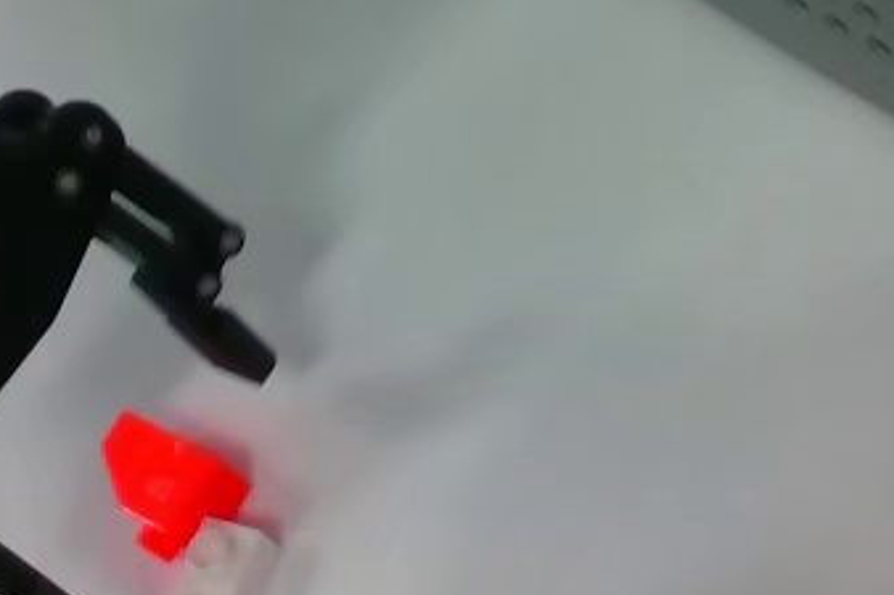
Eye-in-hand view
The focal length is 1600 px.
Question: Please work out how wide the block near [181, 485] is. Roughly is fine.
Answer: Maybe 2 cm.

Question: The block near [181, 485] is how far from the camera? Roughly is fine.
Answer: It's about 34 cm away.

